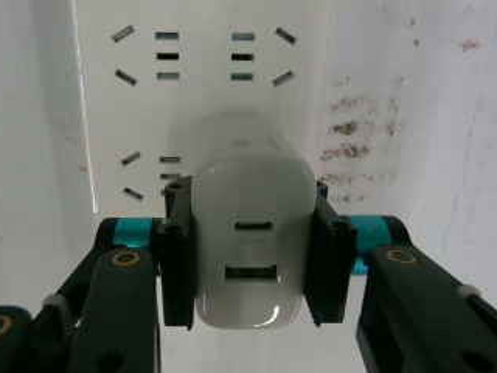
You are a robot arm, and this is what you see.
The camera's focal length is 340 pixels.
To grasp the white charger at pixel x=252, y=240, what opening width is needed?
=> approximately 2.9 cm
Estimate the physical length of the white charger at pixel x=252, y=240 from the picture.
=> approximately 7.0 cm
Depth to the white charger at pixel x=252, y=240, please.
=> approximately 8.5 cm
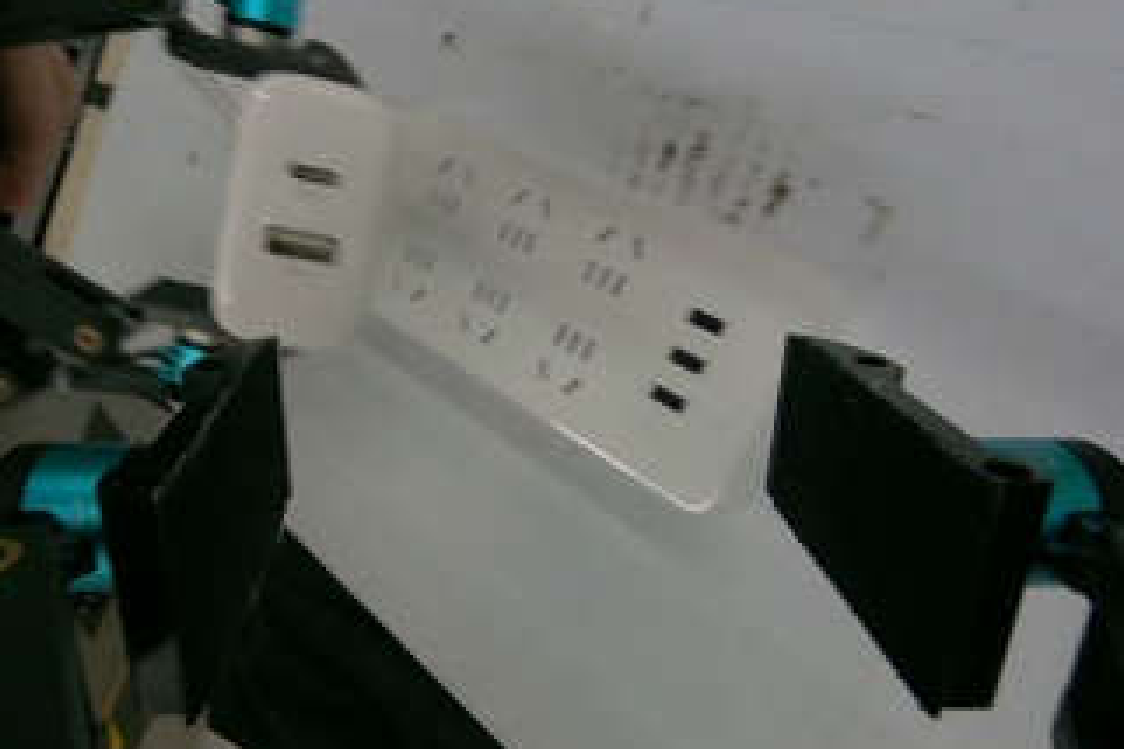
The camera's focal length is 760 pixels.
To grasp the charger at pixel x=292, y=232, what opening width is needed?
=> approximately 2.7 cm
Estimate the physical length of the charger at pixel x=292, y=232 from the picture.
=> approximately 4.7 cm
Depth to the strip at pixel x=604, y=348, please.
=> approximately 26.7 cm
